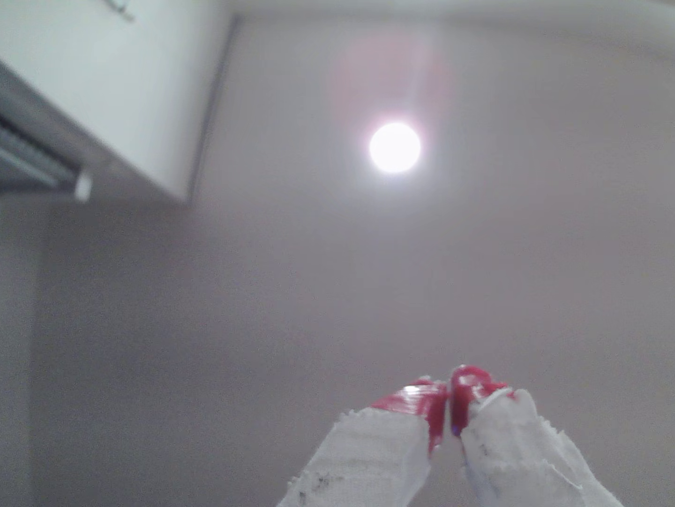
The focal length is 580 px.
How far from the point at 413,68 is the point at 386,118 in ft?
0.305

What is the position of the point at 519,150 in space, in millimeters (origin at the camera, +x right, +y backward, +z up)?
(266, -815, 154)

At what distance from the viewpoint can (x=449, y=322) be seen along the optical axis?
31.32 inches

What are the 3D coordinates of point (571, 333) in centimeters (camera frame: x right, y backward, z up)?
(32.9, -76.6, -11.3)

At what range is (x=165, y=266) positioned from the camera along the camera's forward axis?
0.875 m

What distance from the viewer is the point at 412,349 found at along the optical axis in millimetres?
798

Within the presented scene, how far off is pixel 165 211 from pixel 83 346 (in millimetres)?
275

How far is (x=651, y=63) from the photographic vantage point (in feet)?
2.621

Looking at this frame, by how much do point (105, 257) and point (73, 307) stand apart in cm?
11.0

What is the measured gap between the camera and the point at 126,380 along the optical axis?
0.860 metres

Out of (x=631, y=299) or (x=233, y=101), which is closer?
(x=631, y=299)

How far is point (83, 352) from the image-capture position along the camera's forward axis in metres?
0.881

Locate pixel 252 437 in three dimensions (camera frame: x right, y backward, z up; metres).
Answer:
(-0.132, -0.817, -0.272)

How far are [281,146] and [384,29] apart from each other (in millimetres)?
251

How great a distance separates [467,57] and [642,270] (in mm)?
426

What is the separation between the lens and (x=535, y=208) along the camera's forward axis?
2.626ft

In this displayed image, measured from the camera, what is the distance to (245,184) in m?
0.870

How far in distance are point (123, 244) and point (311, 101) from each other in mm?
385

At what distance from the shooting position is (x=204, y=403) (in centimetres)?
83.4
